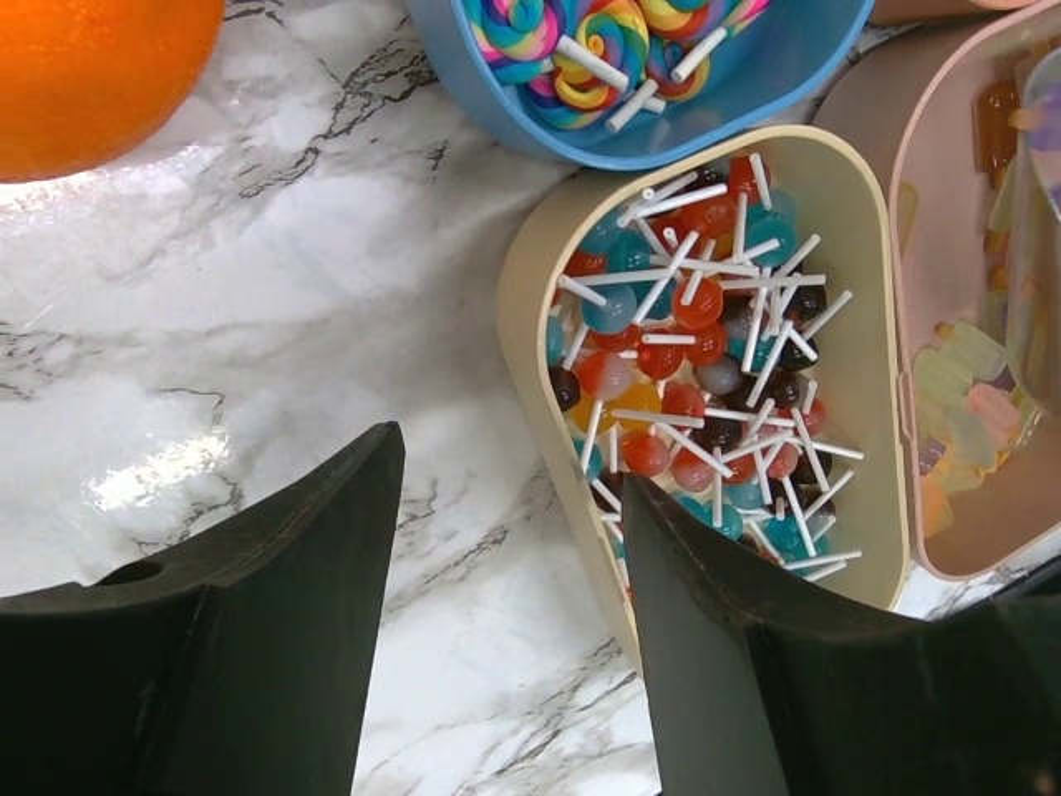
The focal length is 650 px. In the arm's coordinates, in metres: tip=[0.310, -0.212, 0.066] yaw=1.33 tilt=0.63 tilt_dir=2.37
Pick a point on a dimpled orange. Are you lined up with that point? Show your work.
Dimpled orange: pixel (96, 73)
Going straight down, the gripper lands at: (455, 416)
Error right in the image ≈ -0.064 m
Error up in the image ≈ 0.082 m
Image right, in the arm's axes = (cos(yaw), sin(yaw)) = (cos(1.33), sin(1.33)) = (0.238, 0.971)
Image up, in the arm's axes = (-sin(yaw), cos(yaw)) = (-0.971, 0.238)
Move = error right * image right + error up * image up = -0.064 * (0.238, 0.971) + 0.082 * (-0.971, 0.238) = (-0.095, -0.043) m
New position = tip + move = (0.310, -0.212) + (-0.095, -0.043) = (0.215, -0.255) m
Length of the move = sqrt((-0.095)^2 + (-0.043)^2) = 0.104 m
Lined up (within 0.02 m)? 0.104 >= 0.02, so no
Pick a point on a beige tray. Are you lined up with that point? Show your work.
Beige tray: pixel (816, 166)
Going straight down, the gripper lands at: (455, 416)
Error right in the image ≈ 0.089 m
Error up in the image ≈ 0.070 m
Image right, in the arm's axes = (cos(yaw), sin(yaw)) = (cos(1.33), sin(1.33)) = (0.238, 0.971)
Image up, in the arm's axes = (-sin(yaw), cos(yaw)) = (-0.971, 0.238)
Move = error right * image right + error up * image up = 0.089 * (0.238, 0.971) + 0.070 * (-0.971, 0.238) = (-0.047, 0.103) m
New position = tip + move = (0.310, -0.212) + (-0.047, 0.103) = (0.263, -0.109) m
Length of the move = sqrt((-0.047)^2 + 0.103^2) = 0.113 m
Lined up (within 0.02 m)? 0.113 >= 0.02, so no
